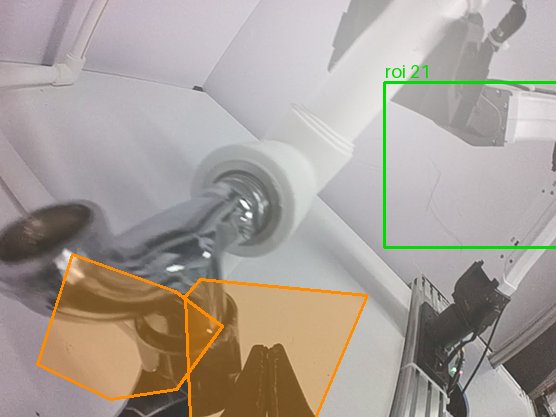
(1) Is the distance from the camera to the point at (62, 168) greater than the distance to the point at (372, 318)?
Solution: no
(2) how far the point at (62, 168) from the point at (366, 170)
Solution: 0.552m
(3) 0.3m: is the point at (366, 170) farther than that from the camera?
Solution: yes
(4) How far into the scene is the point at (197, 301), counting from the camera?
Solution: 0.060m
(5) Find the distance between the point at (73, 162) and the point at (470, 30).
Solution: 0.348m
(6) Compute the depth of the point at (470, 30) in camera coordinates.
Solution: 0.089m
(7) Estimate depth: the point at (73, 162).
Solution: 0.269m
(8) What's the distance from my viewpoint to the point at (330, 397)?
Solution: 0.237m
